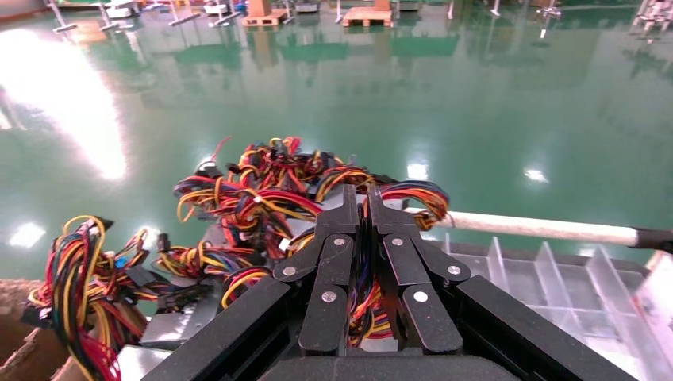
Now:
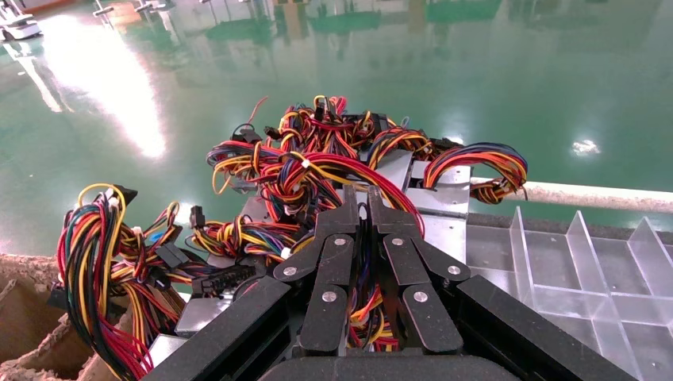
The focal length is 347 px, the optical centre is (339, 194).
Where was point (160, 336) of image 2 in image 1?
[126, 347]
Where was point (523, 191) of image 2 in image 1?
[450, 220]
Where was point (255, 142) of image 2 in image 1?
[217, 178]
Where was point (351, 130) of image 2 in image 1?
[302, 167]
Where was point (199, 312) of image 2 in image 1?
[162, 325]
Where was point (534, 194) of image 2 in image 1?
[460, 222]
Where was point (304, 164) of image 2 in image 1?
[256, 200]
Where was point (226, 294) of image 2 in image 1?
[187, 310]
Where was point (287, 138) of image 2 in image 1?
[246, 173]
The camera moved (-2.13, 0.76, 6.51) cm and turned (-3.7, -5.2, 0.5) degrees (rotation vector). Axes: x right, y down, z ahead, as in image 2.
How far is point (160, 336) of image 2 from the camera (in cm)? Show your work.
Same point in image 1: (126, 347)
Lens distortion: small
Without the rotation = (126, 347) rotated by (3.7, 5.2, -0.5) degrees = (173, 316)
Parallax in y = 316 - 336 = -20 px
Pixels from centre = 316 - 194 = 122 px
Depth = (focal length * move down - pixels from centre * move ahead) / parallax = (347 * 0.76 - 122 * 6.51) / (-20) = (263.72 - 794.22) / (-20) = -530.5 / (-20) = 26.5 cm
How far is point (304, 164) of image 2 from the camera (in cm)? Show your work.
Same point in image 1: (256, 200)
Lens distortion: small
Without the rotation = (256, 200) rotated by (3.7, 5.2, -0.5) degrees = (289, 178)
Parallax in x = 289 - 304 = -15 px
Pixels from centre = 289 - 339 = -50 px
Depth = (focal length * move right - pixels from centre * move ahead) / parallax = (347 * (-2.13) - (-50) * 6.51) / (-15) = (-739.11 - (-325.5)) / (-15) = -413.61 / (-15) = 27.6 cm
